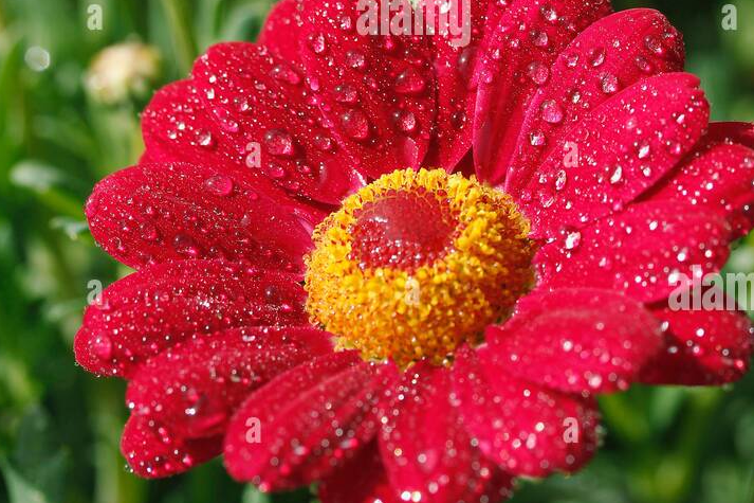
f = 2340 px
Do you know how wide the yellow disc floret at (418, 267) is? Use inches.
0.8 inches
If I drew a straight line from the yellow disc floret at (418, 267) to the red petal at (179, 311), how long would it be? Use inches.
0.9 inches
